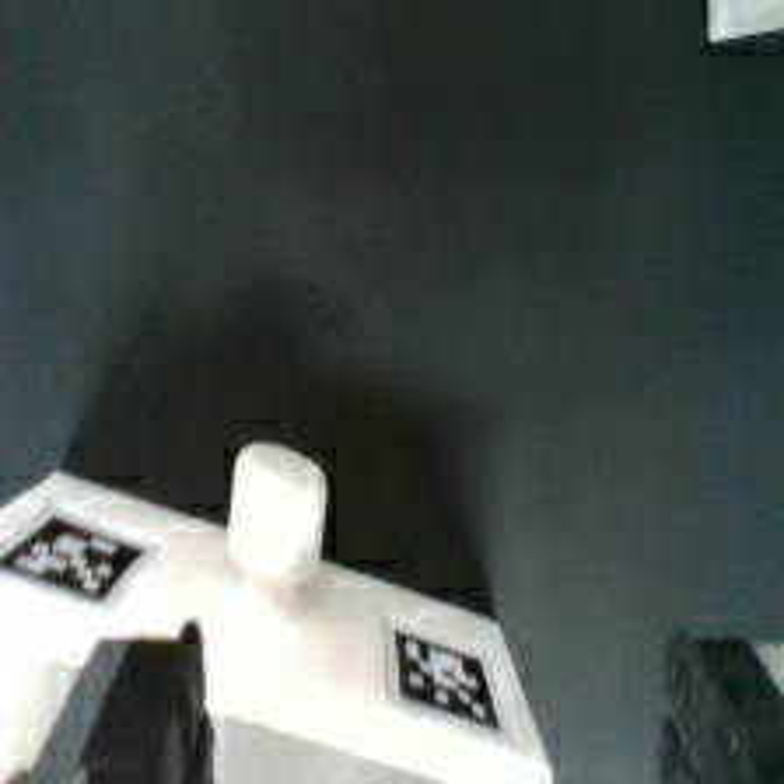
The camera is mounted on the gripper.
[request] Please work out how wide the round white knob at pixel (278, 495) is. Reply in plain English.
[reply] I'd estimate 0.02 m.
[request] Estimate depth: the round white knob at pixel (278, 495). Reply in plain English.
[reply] About 0.11 m from the camera.
